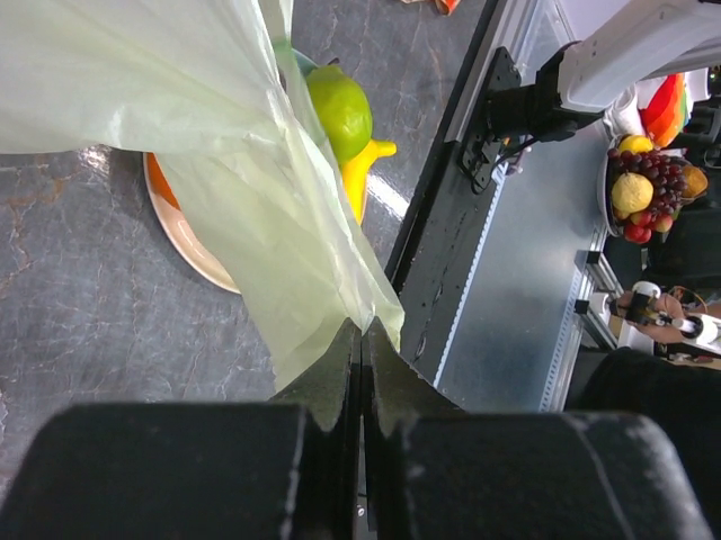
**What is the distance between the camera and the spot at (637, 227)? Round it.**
Depth: 92 centimetres.

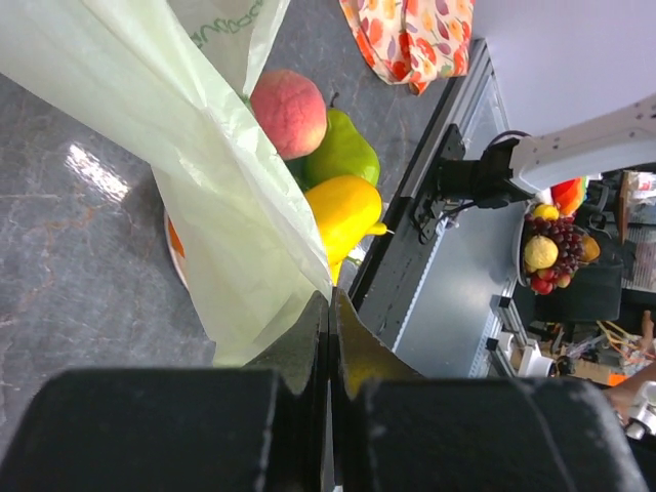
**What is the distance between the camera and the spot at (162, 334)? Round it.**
Depth: 33 centimetres.

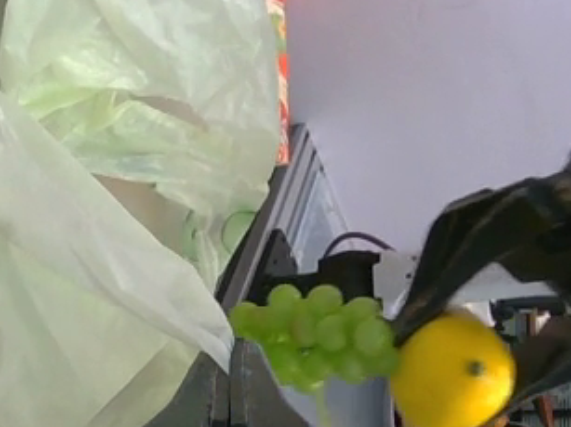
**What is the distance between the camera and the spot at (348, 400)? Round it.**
Depth: 102 centimetres.

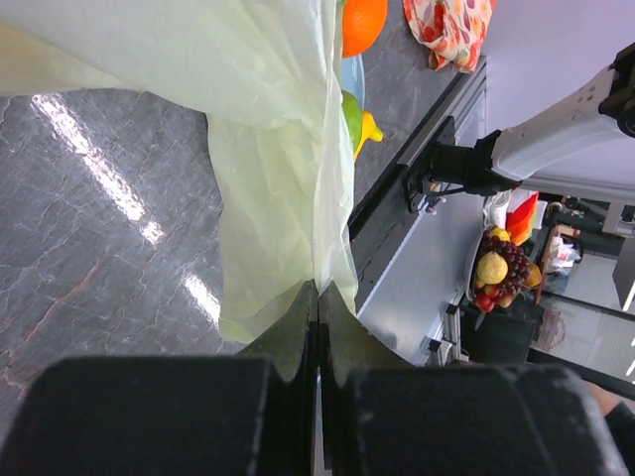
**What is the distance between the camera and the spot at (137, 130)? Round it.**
Depth: 25 centimetres.

